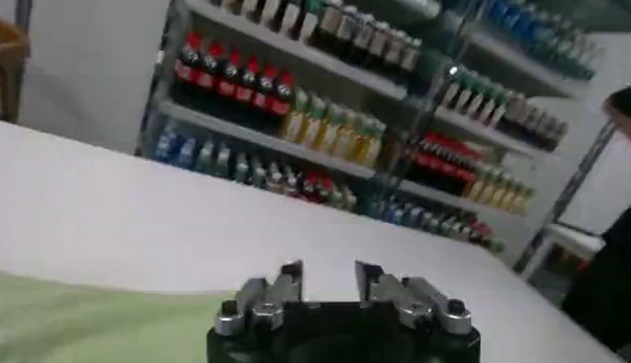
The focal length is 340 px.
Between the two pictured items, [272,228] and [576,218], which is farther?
[576,218]

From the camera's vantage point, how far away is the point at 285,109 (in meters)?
1.32

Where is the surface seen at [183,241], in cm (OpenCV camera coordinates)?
(-15.2, 6.9, 39.0)

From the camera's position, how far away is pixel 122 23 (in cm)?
155.1

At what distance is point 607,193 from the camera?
2514mm

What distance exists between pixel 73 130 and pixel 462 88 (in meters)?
1.87

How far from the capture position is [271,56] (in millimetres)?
1548

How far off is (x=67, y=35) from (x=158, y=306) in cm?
175.7

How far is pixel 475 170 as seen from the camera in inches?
66.70

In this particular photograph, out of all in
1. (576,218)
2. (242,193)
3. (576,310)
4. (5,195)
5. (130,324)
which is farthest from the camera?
(576,218)

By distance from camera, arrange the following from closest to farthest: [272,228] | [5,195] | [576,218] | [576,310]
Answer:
[5,195] → [272,228] → [576,310] → [576,218]

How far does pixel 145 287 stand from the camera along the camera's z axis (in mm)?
303

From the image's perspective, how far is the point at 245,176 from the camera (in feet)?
4.50

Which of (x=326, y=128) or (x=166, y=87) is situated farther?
(x=326, y=128)

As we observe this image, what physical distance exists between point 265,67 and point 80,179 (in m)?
0.97

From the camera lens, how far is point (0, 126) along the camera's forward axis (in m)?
0.47

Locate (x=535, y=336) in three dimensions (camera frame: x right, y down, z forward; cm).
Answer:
(33.5, 23.7, 51.9)

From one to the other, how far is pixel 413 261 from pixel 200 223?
366 millimetres

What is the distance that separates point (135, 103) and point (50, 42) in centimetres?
41.6

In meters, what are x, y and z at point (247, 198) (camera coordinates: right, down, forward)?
(-0.113, 0.029, 0.567)

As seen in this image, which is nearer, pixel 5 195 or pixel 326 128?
pixel 5 195

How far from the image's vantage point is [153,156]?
134.3 cm

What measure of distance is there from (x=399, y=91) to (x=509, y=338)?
1.12 meters
